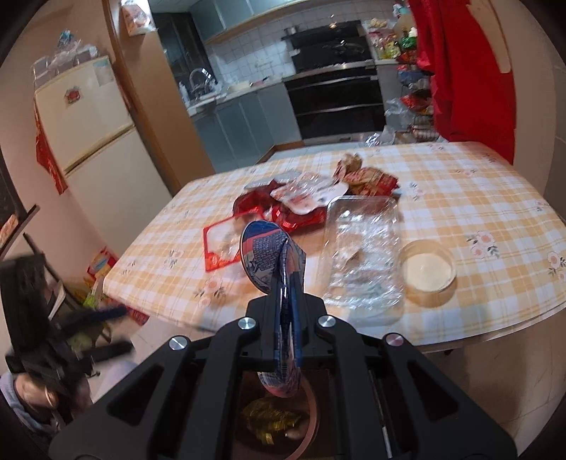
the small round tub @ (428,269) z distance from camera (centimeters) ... 25.3
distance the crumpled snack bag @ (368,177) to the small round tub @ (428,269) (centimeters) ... 19.1
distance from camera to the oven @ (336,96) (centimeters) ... 172.7
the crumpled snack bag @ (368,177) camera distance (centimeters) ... 36.2
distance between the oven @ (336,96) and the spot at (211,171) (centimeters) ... 134.0
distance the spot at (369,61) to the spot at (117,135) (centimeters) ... 194.3
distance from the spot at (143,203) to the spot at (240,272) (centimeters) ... 92.6
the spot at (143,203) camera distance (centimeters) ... 97.8
